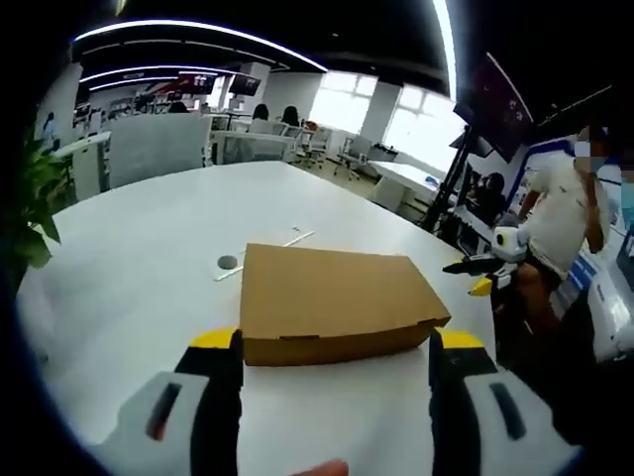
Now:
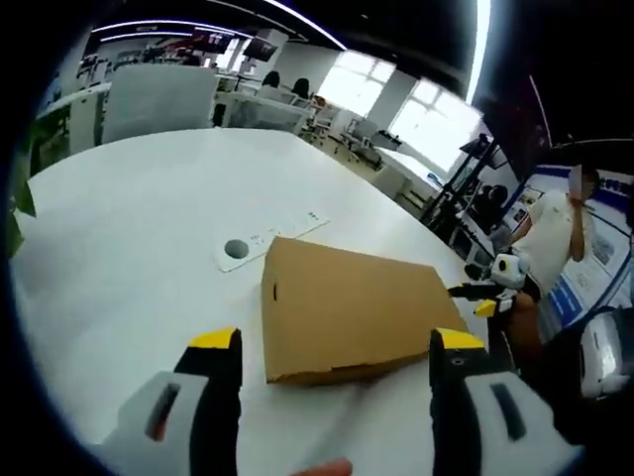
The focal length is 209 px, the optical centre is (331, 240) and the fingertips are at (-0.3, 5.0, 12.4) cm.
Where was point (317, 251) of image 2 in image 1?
[289, 252]
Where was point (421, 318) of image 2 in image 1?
[395, 303]
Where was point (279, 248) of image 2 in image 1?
[253, 252]
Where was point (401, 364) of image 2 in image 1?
[389, 349]
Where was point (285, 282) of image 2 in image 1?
[261, 281]
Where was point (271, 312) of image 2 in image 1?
[248, 306]
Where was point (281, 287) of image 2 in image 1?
[257, 285]
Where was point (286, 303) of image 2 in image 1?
[262, 298]
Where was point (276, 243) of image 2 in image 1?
[250, 248]
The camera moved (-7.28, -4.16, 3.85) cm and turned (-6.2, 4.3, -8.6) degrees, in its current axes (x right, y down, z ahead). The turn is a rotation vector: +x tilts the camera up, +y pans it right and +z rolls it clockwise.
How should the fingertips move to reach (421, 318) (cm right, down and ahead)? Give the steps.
Same point in image 1: (395, 303)
Lens distortion: too large to triangulate
Estimated depth ≈ 24.2 cm
Right of the camera ≈ 11.8 cm
Down from the camera ≈ 10.2 cm
Offset = (right, down, depth) - fingertips = (11.8, 10.2, 24.2) - (-0.3, 5.0, 12.4) = (12.1, 5.2, 11.8) cm
Between the fingers? no
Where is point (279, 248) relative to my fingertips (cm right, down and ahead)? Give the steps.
Same point in image 1: (253, 252)
Lens distortion: too large to triangulate
Estimated depth ≈ 22.6 cm
Right of the camera = (x - centre x) * depth / focal length = (279 - 331) * 22.6 / 209 = -5.6 cm
Down from the camera = (y - centre y) * depth / focal length = (248 - 240) * 22.6 / 209 = 0.9 cm
Offset = (right, down, depth) - fingertips = (-5.6, 0.9, 22.6) - (-0.3, 5.0, 12.4) = (-5.3, -4.1, 10.2) cm
Between the fingers? no
